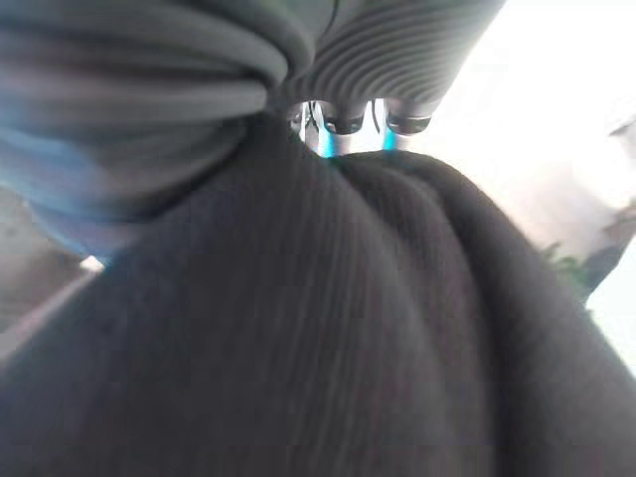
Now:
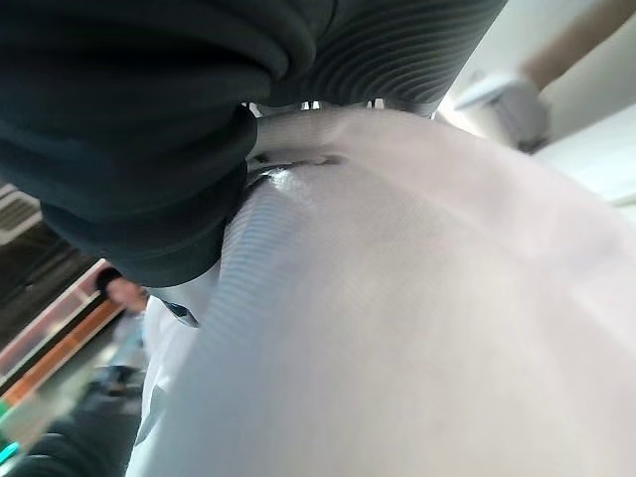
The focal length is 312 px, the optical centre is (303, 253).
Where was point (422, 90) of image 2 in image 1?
on the gripper
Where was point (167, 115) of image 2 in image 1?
on the gripper
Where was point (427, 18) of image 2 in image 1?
on the gripper
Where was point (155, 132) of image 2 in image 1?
on the gripper
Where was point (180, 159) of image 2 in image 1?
moved
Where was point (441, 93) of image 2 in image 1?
on the gripper
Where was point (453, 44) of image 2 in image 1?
on the gripper
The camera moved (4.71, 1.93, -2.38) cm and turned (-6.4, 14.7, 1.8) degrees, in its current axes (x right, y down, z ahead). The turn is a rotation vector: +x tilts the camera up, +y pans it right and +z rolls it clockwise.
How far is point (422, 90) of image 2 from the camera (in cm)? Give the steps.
In image 1: it moves with the camera, so can't triangulate
Depth by eye ≈ 8.6 cm
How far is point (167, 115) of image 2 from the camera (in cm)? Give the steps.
In image 1: it moves with the camera, so can't triangulate
Depth by eye ≈ 5.3 cm
